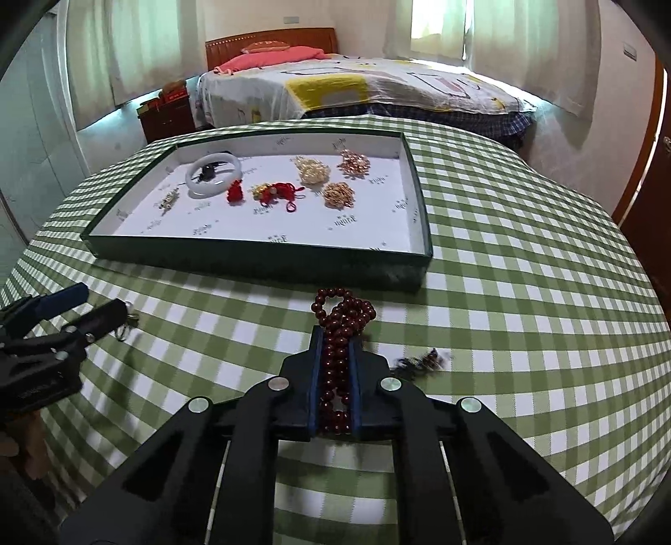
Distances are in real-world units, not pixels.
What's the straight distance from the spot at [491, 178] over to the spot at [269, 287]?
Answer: 30.0cm
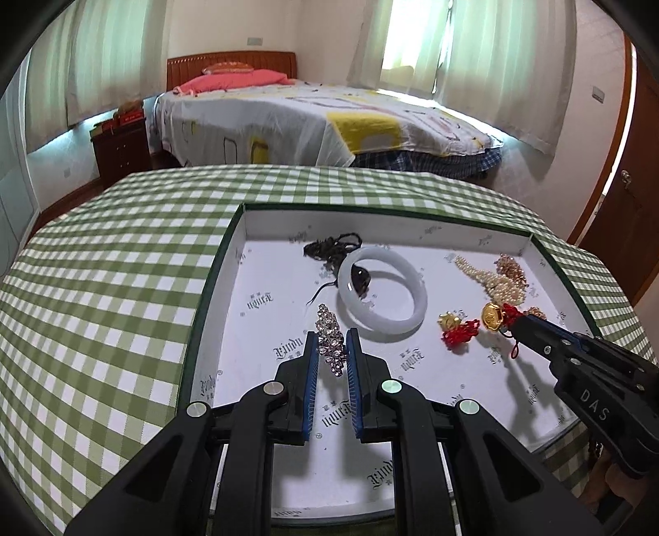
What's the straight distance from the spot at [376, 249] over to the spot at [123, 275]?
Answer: 22.2cm
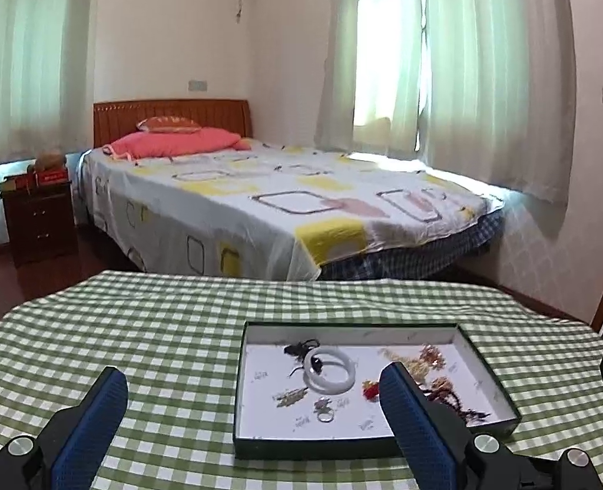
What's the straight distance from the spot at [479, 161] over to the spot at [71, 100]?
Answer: 247.3cm
